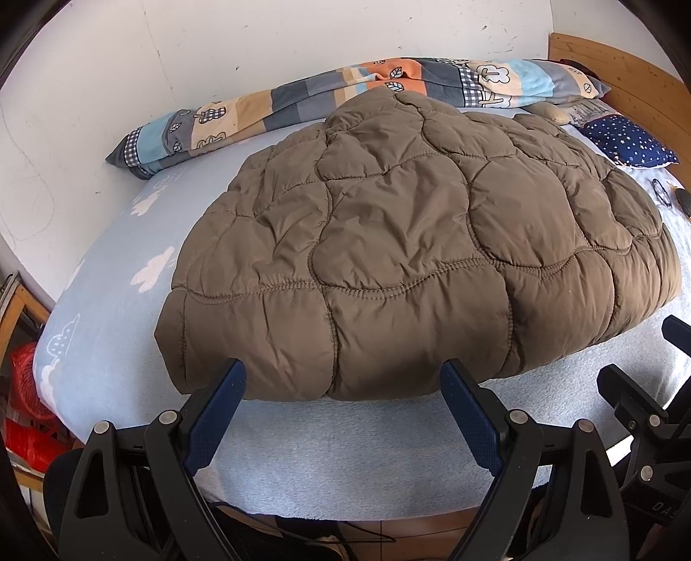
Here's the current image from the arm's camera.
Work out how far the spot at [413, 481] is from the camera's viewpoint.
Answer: It's roughly 145 millimeters from the lens.
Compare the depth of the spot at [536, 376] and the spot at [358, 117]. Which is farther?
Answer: Looks like the spot at [358, 117].
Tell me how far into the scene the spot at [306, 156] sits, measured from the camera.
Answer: About 223 millimeters.
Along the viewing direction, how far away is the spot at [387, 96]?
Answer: That's 239 millimeters.
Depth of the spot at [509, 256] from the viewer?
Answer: Looks like 129 millimeters.
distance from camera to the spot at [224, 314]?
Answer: 146 millimeters from the camera.
